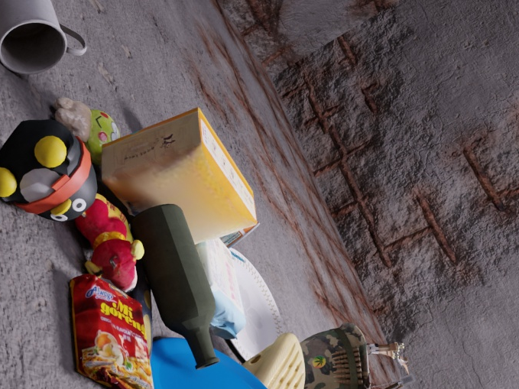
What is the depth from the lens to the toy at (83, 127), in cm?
95.0
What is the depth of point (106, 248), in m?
0.795
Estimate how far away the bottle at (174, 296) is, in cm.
87.9
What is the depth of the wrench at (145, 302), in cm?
89.3
